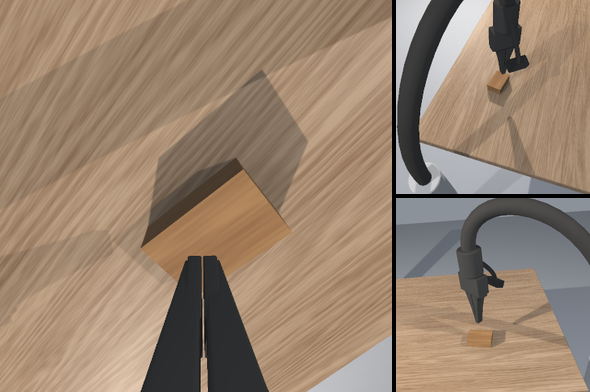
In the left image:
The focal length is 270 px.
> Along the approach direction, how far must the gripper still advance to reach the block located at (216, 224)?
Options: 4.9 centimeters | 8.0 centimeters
4.9 centimeters
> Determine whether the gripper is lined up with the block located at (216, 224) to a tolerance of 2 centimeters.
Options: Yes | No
Yes
